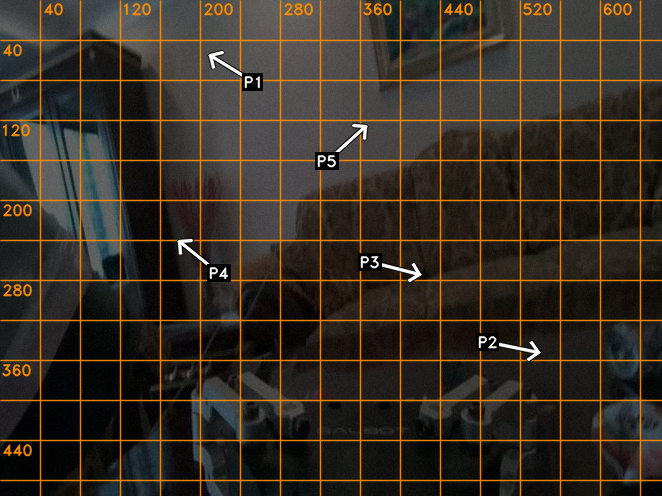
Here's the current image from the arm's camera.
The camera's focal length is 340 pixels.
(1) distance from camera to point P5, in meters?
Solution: Approx. 2.24 meters.
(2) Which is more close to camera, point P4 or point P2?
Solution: Point P2.
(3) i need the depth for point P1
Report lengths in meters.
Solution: Approx. 2.53 meters.
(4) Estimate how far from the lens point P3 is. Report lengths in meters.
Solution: Approx. 1.84 meters.
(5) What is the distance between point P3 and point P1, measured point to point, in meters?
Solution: Approx. 1.97 meters.
